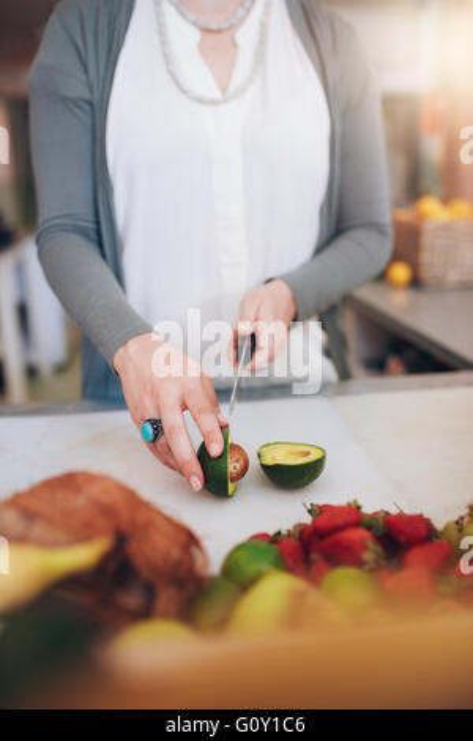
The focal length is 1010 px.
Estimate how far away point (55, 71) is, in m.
1.253
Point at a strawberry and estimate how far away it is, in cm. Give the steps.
Position in the image: (352, 547)
Opposite edges: (319, 546), (382, 551)
Span in pixels = sqrt((382 - 319)**2 + (551 - 546)**2) = 63 px
Actual span ~ 5.8 cm
Depth = focal length * actual span / span in pixels = 1010 * 5.8 / 63 = 93.0 cm
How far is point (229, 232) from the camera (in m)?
1.355
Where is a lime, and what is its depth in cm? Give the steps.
Position in the image: (251, 562)
Opposite edges: (223, 573), (278, 552)
Span in pixels = sqrt((278 - 223)**2 + (573 - 552)**2) = 59 px
Actual span ~ 5.3 cm
Depth = focal length * actual span / span in pixels = 1010 * 5.3 / 59 = 90.7 cm
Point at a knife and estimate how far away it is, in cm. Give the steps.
Position in the image: (242, 363)
Opposite edges: (229, 418), (249, 335)
Span in pixels = sqrt((249 - 229)**2 + (418 - 335)**2) = 85 px
Actual span ~ 10.4 cm
Depth = focal length * actual span / span in pixels = 1010 * 10.4 / 85 = 123.6 cm
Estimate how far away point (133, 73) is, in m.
1.241
